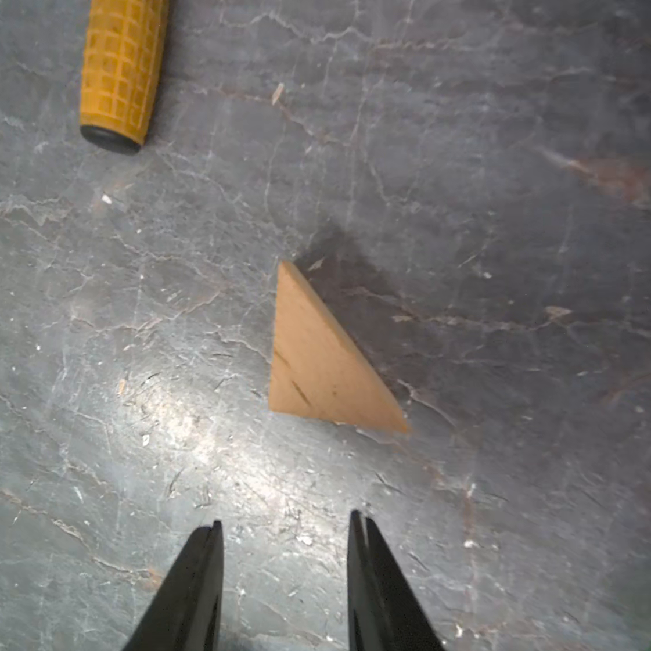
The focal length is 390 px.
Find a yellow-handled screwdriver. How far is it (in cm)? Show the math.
Location: (125, 39)
Opposite edges: (83, 69), (157, 78)
Span in the image = sqrt((157 - 83)^2 + (78 - 69)^2) = 75 px
True span ≈ 2.3 cm
Distance from the camera = focal length * true span / span in the image = 390 * 2.3 / 75 = 12.0 cm
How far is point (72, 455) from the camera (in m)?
0.16
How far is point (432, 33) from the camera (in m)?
0.12
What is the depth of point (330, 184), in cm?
13.3
